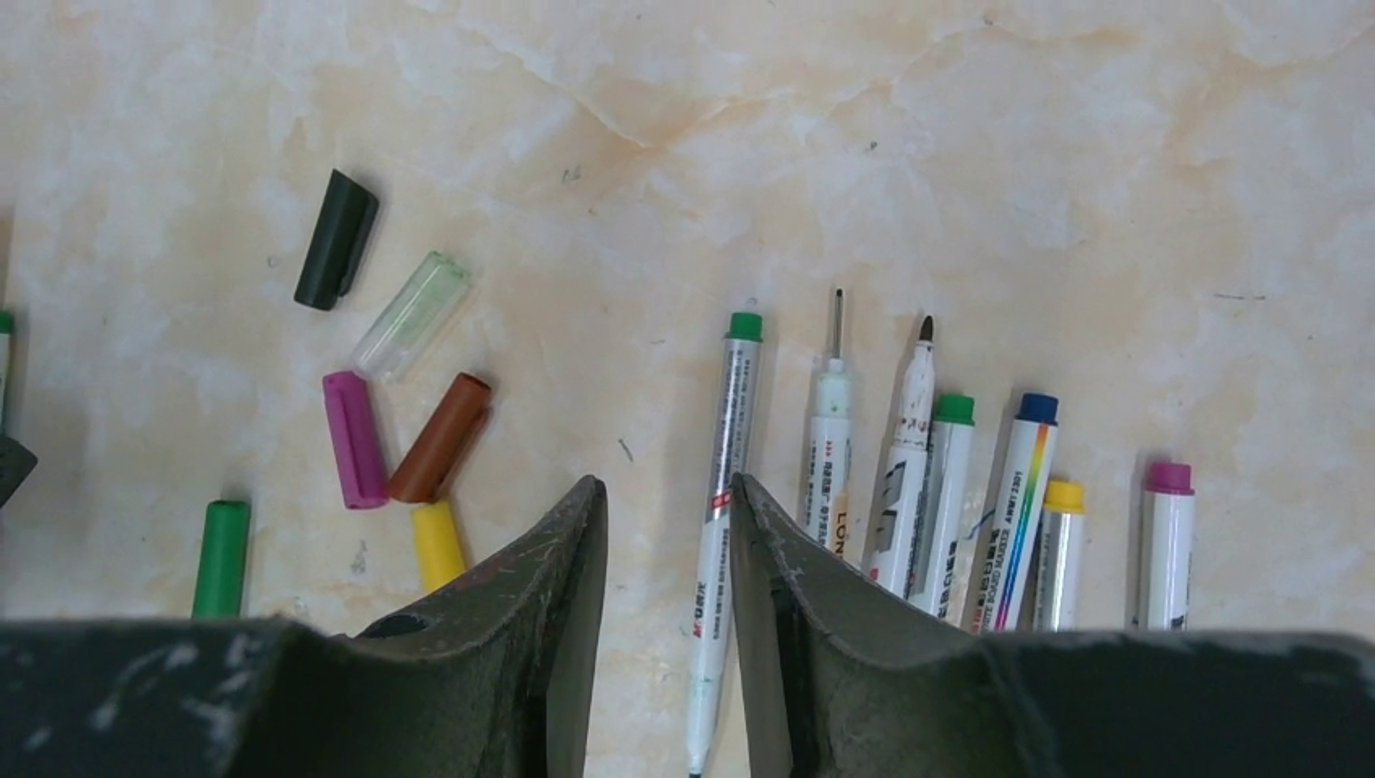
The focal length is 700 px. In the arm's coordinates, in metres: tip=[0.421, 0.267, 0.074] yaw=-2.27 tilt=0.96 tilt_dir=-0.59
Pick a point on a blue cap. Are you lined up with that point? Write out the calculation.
Blue cap: pixel (1038, 404)
Going straight down, the gripper lands at: (699, 480)
Error right in the image ≈ 0.091 m
Error up in the image ≈ 0.021 m
Image right, in the arm's axes = (cos(yaw), sin(yaw)) = (cos(-2.27), sin(-2.27)) = (-0.644, -0.765)
Image up, in the arm's axes = (-sin(yaw), cos(yaw)) = (0.765, -0.644)
Move = error right * image right + error up * image up = 0.091 * (-0.644, -0.765) + 0.021 * (0.765, -0.644) = (-0.043, -0.083) m
New position = tip + move = (0.421, 0.267) + (-0.043, -0.083) = (0.378, 0.184) m
Distance to move = sqrt((-0.043)^2 + (-0.083)^2) = 0.093 m
Lined up (within 0.02 m)? 0.093 >= 0.02, so no
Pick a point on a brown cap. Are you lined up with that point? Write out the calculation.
Brown cap: pixel (451, 430)
Going straight down, the gripper lands at: (699, 480)
Error right in the image ≈ -0.070 m
Error up in the image ≈ 0.014 m
Image right, in the arm's axes = (cos(yaw), sin(yaw)) = (cos(-2.27), sin(-2.27)) = (-0.644, -0.765)
Image up, in the arm's axes = (-sin(yaw), cos(yaw)) = (0.765, -0.644)
Move = error right * image right + error up * image up = -0.070 * (-0.644, -0.765) + 0.014 * (0.765, -0.644) = (0.056, 0.045) m
New position = tip + move = (0.421, 0.267) + (0.056, 0.045) = (0.477, 0.312) m
Distance to move = sqrt(0.056^2 + 0.045^2) = 0.072 m
Lined up (within 0.02 m)? 0.072 >= 0.02, so no
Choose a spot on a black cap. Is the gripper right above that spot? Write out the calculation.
Black cap: pixel (351, 203)
Going straight down, the gripper lands at: (699, 480)
Error right in the image ≈ -0.102 m
Error up in the image ≈ 0.081 m
Image right, in the arm's axes = (cos(yaw), sin(yaw)) = (cos(-2.27), sin(-2.27)) = (-0.644, -0.765)
Image up, in the arm's axes = (-sin(yaw), cos(yaw)) = (0.765, -0.644)
Move = error right * image right + error up * image up = -0.102 * (-0.644, -0.765) + 0.081 * (0.765, -0.644) = (0.128, 0.026) m
New position = tip + move = (0.421, 0.267) + (0.128, 0.026) = (0.549, 0.293) m
Distance to move = sqrt(0.128^2 + 0.026^2) = 0.131 m
Lined up (within 0.02 m)? 0.131 >= 0.02, so no
